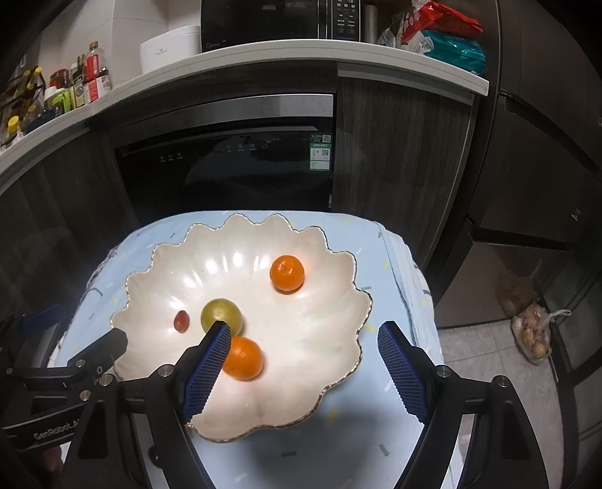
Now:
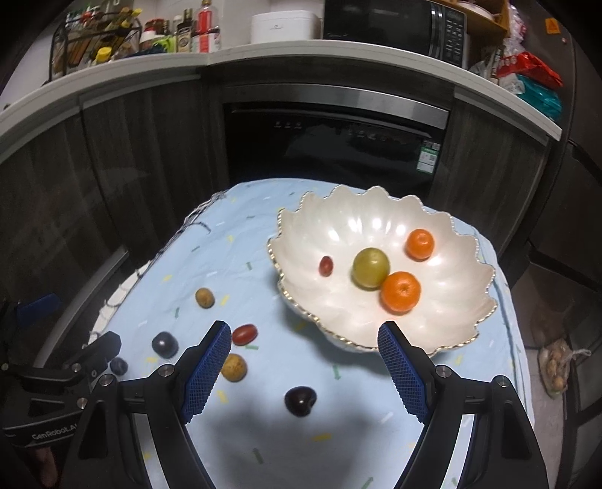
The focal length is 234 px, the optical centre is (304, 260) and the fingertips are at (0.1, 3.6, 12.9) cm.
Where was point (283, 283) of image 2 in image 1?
[121, 360]
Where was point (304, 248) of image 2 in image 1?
[158, 306]
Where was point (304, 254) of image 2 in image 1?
[158, 314]
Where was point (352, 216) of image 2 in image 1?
[210, 256]
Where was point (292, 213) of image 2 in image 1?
[143, 274]
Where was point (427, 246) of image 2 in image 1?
[293, 275]
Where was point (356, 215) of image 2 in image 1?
[214, 254]
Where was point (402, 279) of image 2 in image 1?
[237, 347]
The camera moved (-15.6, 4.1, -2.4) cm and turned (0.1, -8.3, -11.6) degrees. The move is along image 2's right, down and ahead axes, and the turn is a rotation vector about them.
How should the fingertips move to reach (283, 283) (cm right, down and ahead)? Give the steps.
Same point in image 1: (121, 360)
Lens distortion: too large to triangulate
Estimated depth ≈ 20.8 cm
Right of the camera = (x − centre x) × depth / focal length = (283 − 304) × 20.8 / 234 = -1.9 cm
Down from the camera = (y − centre y) × depth / focal length = (283 − 260) × 20.8 / 234 = 2.0 cm
Offset = (right, down, depth) − fingertips = (-1.9, 2.0, 20.8) − (0.1, 3.6, 12.9) = (-2.0, -1.6, 7.9) cm
Would closing now pinch that exact spot? no
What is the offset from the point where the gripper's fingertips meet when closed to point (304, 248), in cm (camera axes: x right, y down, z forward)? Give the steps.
Same point in image 1: (158, 306)
Lens distortion: too large to triangulate
Estimated depth ≈ 30.5 cm
Right of the camera = (x − centre x) × depth / focal length = (304 − 304) × 30.5 / 234 = 0.0 cm
Down from the camera = (y − centre y) × depth / focal length = (248 − 260) × 30.5 / 234 = -1.6 cm
Offset = (right, down, depth) − fingertips = (0.0, -1.6, 30.5) − (0.1, 3.6, 12.9) = (-0.1, -5.2, 17.6) cm
Would closing now pinch that exact spot? no
